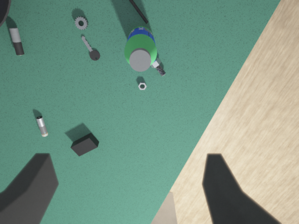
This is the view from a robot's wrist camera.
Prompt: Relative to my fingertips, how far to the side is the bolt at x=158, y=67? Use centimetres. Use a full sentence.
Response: To be in line with the bolt at x=158, y=67, the fingertips should slide 2.7 centimeters to the right.

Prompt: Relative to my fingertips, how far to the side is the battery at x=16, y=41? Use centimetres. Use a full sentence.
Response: To be in line with the battery at x=16, y=41, the fingertips should slide 24.3 centimeters to the left.

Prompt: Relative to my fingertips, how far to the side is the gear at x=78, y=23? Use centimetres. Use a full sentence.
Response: To be in line with the gear at x=78, y=23, the fingertips should slide 12.3 centimeters to the left.

